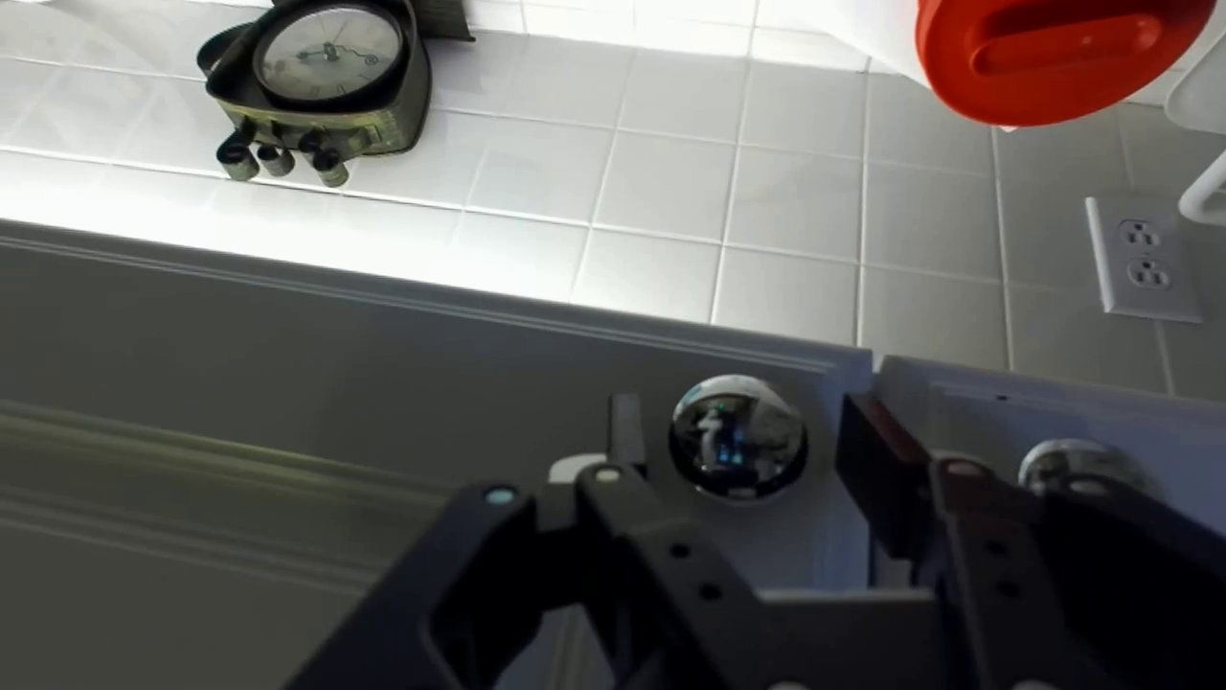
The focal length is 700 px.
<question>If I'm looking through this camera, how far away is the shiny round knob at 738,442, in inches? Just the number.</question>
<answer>6.6</answer>
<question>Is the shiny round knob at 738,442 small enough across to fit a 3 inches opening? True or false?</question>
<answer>True.</answer>
